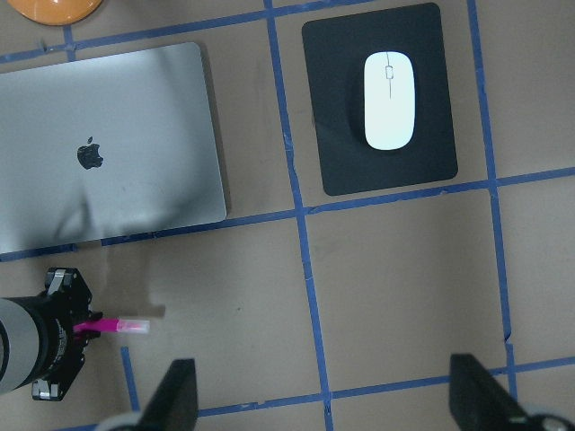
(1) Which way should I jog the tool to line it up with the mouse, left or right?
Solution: right
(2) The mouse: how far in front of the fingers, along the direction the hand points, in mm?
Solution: 333
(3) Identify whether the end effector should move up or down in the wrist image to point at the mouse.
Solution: up
